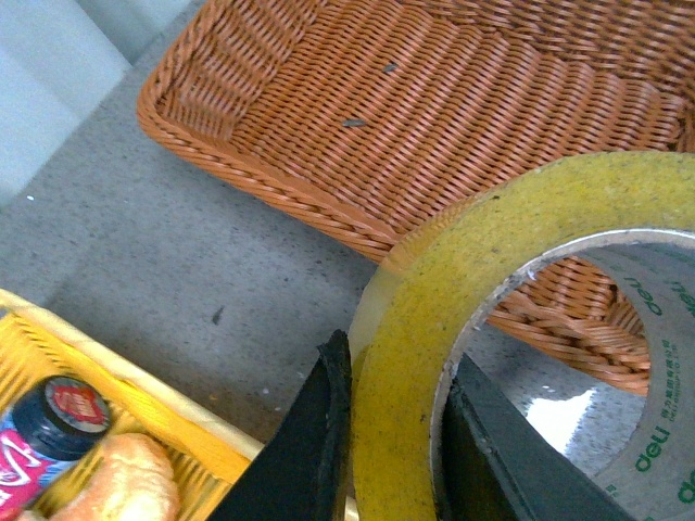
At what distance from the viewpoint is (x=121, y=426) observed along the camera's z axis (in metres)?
0.259

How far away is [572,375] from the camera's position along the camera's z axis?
0.790 feet

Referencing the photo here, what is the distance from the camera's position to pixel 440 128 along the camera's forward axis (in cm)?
29.3

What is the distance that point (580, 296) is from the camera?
245mm

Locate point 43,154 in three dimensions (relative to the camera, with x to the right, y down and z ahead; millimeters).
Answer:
(-250, -93, 354)

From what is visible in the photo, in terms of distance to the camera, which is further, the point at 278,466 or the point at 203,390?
the point at 203,390

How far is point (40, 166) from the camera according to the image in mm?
356

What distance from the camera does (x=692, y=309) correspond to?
0.354 ft

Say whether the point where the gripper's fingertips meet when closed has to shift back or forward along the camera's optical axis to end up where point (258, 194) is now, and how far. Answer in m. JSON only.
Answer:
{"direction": "forward", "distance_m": 0.133}

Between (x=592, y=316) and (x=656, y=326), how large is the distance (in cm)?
12.7

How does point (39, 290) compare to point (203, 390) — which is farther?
point (39, 290)

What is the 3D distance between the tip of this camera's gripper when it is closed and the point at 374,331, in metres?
0.024

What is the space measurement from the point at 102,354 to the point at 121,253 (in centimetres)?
11.9

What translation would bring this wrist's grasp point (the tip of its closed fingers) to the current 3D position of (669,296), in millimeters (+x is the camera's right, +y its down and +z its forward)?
(73, -11, 9)

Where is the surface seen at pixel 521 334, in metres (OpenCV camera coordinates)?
(0.077, 0.030, 0.190)

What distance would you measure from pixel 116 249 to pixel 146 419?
5.31 inches

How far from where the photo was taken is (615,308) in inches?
9.35

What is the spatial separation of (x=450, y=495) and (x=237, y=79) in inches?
12.23

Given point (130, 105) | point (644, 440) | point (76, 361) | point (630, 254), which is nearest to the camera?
point (630, 254)

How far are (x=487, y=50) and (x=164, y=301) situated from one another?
0.287 meters

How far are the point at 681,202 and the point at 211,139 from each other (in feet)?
0.909

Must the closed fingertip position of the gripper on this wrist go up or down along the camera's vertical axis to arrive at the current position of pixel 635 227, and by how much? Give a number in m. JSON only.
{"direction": "up", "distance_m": 0.026}

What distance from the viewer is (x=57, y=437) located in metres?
0.220

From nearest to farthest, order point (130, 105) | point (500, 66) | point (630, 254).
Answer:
point (630, 254) < point (500, 66) < point (130, 105)

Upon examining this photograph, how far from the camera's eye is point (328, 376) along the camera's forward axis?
0.266 feet

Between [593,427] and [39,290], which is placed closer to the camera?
[593,427]

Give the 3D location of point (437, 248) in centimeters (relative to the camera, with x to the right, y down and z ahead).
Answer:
(1.6, -0.3, 7.8)
